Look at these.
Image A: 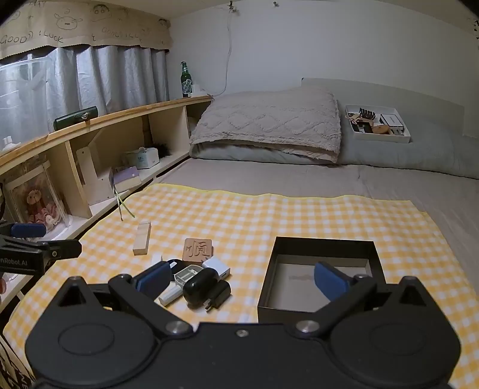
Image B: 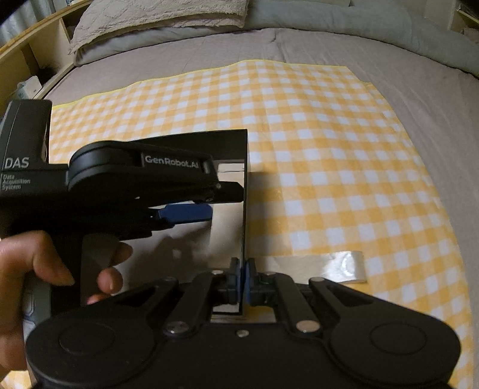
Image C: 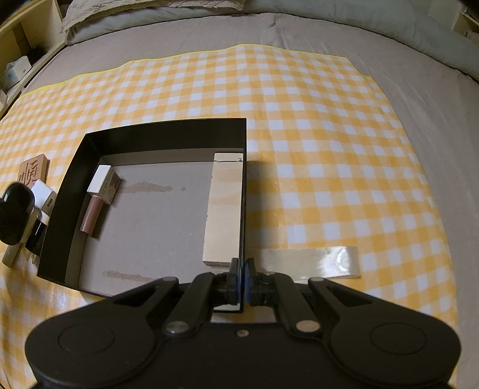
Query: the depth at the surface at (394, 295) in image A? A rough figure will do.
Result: Roughly 0.07 metres.
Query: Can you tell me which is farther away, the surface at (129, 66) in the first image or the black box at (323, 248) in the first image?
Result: The surface at (129, 66) in the first image lies farther out.
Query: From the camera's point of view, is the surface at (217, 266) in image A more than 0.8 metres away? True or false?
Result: false
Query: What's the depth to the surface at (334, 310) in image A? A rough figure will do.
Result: Its depth is about 0.06 metres.
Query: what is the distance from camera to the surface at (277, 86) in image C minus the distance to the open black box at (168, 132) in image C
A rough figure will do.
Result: Roughly 0.11 metres.
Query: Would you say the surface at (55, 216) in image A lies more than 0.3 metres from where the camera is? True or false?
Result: true
